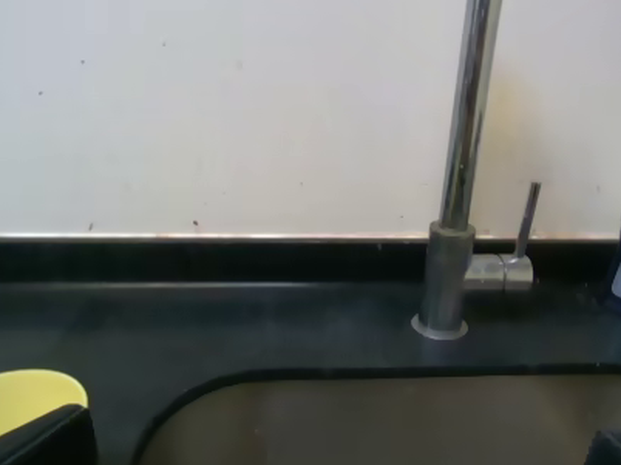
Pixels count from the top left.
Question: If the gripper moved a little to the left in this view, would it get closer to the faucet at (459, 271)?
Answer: no

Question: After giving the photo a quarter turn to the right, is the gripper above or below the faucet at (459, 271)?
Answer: above

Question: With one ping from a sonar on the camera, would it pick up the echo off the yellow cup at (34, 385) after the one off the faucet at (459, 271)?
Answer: no

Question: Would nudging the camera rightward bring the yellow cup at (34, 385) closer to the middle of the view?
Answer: no

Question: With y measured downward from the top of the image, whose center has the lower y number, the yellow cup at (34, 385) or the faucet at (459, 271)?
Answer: the faucet

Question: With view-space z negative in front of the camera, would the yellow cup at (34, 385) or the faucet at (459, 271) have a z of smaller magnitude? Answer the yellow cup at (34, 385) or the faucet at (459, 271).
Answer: the yellow cup

